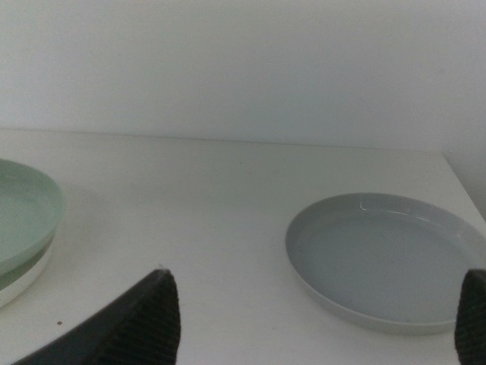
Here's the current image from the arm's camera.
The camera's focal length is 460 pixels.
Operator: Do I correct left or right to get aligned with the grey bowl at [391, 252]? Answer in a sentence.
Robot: To center on the grey bowl at [391, 252], the arm must translate right.
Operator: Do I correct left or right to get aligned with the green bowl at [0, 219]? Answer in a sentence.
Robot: To center on the green bowl at [0, 219], the arm must translate left.
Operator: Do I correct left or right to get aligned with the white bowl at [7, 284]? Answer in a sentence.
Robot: To center on the white bowl at [7, 284], the arm must translate left.
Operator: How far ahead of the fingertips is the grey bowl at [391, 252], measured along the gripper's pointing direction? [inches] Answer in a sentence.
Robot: Along where the gripper points, the separation between its tips and the grey bowl at [391, 252] is 10.7 in.
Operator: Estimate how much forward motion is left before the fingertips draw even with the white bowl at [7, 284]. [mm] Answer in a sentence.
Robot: Counting only the direction the gripper points, the white bowl at [7, 284] is ahead of the jaw tips by 203 mm.
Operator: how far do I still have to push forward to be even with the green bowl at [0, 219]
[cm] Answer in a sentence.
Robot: Along the gripper's pointing direction, the green bowl at [0, 219] lies ahead of the fingertips by 28.0 cm.
